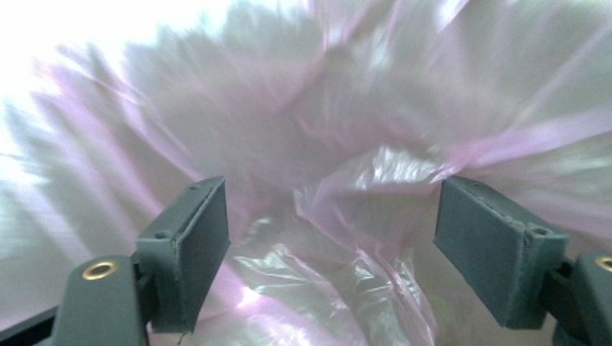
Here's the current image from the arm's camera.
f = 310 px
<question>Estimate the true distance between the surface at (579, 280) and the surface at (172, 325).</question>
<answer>8.3 cm.</answer>
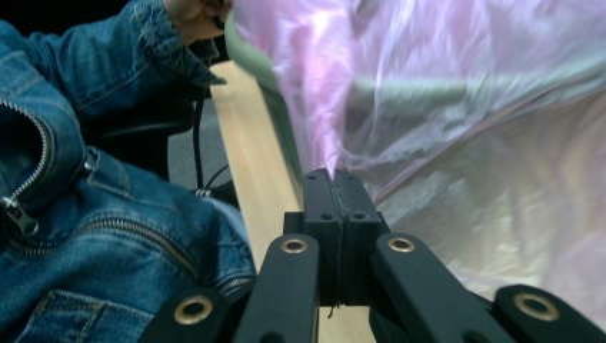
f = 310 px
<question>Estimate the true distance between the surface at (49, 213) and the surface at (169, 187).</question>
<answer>12.8 cm.</answer>
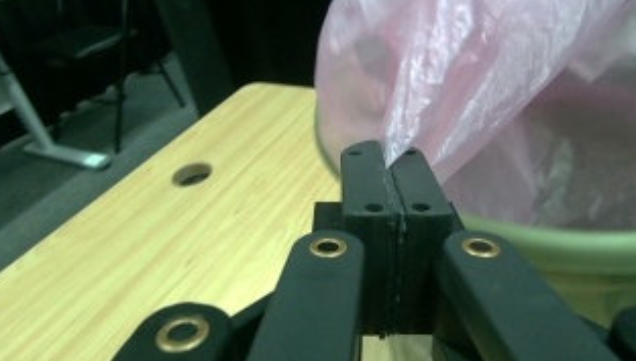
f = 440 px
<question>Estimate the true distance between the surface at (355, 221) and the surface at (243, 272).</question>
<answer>34.4 cm.</answer>
